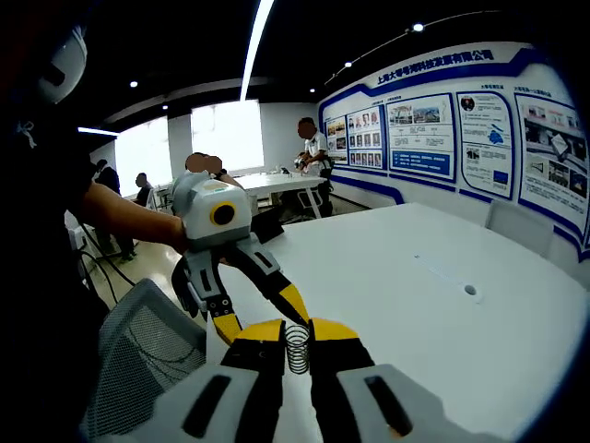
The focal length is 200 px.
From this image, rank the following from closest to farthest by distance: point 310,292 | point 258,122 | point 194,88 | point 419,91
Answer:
point 310,292
point 419,91
point 194,88
point 258,122

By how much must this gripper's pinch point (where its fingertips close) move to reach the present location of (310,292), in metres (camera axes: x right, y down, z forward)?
(0.024, 0.086, 0.310)

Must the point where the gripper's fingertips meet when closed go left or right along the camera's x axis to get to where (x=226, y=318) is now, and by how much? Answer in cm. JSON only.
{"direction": "left", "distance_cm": 6.9}

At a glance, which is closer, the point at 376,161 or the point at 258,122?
the point at 376,161

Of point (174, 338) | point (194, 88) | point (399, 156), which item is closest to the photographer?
point (174, 338)

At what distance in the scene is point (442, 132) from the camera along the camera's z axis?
1579mm

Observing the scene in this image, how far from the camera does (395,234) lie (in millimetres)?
677

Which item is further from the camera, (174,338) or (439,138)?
(439,138)

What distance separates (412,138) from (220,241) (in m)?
2.723

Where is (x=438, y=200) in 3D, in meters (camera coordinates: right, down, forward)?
(1.724, -0.340, 1.929)

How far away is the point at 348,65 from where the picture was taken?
2.279 metres

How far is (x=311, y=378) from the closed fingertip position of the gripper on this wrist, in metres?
0.195

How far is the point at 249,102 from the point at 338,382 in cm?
500.8

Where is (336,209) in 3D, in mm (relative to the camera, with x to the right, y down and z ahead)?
(724, -354, 3682)

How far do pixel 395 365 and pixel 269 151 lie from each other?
184.46 inches

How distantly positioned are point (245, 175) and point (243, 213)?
4.088 meters

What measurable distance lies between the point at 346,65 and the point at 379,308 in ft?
11.392

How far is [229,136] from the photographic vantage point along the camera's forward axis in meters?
3.975

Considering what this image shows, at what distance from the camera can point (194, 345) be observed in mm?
289

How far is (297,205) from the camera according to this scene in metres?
2.725

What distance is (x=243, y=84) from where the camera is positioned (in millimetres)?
2673

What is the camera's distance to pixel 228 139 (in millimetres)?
3996

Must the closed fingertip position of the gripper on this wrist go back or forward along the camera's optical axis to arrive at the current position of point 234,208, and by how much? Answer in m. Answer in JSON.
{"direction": "forward", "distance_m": 0.062}

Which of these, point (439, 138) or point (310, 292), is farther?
point (439, 138)

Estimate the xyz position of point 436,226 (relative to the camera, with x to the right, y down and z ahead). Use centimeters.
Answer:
(61.6, -0.8, 71.0)

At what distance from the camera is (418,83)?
5.195ft

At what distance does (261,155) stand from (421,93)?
3.639 metres
